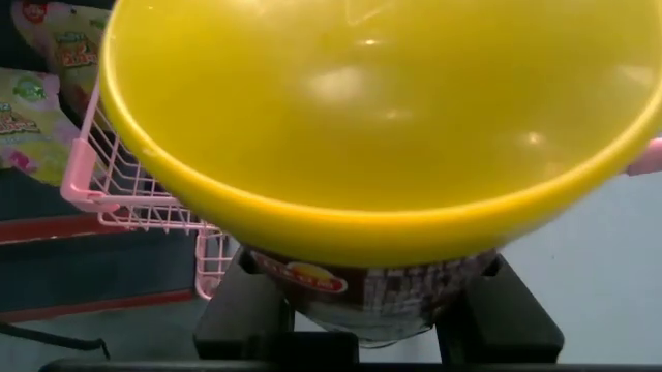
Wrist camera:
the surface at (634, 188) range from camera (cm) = 133
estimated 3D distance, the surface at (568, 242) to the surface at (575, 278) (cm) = 13
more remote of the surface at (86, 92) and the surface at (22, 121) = surface at (86, 92)
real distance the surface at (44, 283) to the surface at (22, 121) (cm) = 60
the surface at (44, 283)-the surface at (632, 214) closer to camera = surface at (44, 283)
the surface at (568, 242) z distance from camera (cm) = 120
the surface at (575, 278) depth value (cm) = 115
